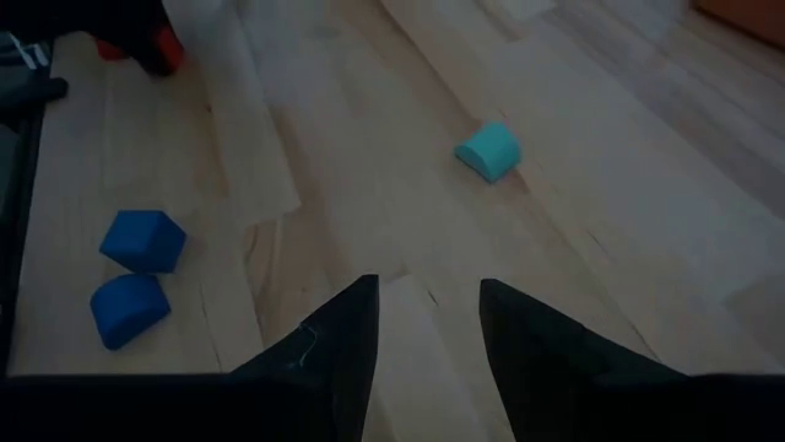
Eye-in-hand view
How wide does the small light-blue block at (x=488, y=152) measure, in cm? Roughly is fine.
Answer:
3
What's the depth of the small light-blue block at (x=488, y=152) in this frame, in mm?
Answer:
258
